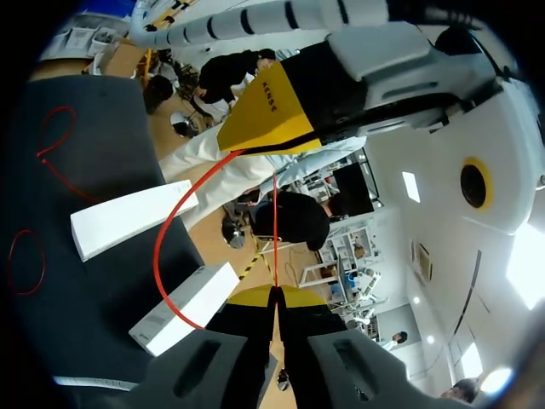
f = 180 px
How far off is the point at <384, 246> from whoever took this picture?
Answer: 4.20 m
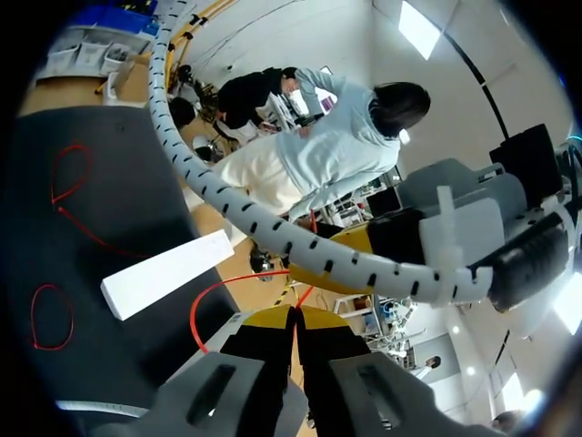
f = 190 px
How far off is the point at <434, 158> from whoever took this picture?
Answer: 2.70 m
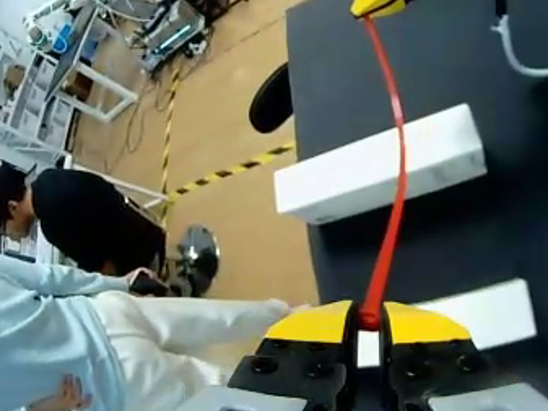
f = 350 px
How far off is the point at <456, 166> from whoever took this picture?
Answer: 0.37 m
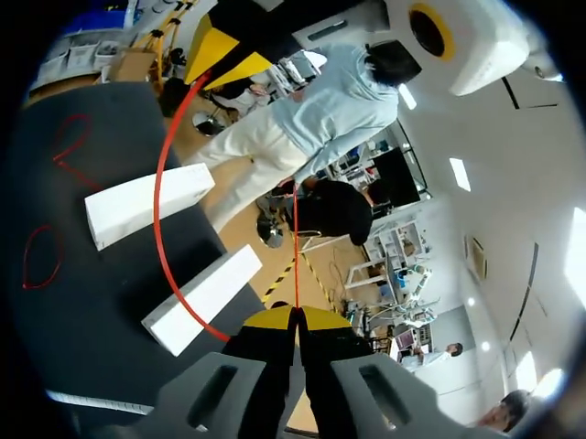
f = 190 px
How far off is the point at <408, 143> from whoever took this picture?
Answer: 4.63 m
